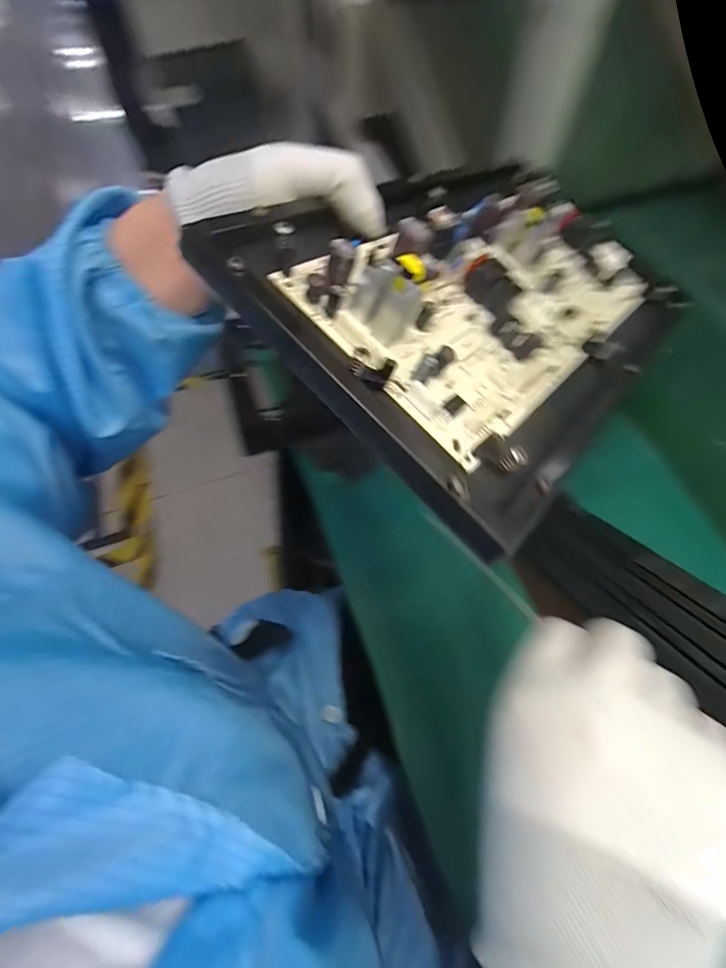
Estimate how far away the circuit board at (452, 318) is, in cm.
25.2
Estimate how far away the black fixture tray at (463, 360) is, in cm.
24.8
